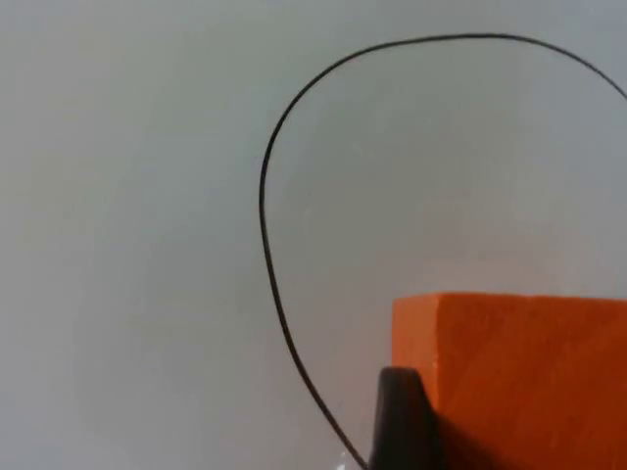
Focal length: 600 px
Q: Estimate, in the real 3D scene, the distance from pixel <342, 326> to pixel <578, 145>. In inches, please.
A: 3.1 in
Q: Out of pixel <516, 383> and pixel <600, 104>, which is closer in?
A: Pixel <516, 383>
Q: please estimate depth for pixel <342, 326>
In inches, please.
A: 6.4 in
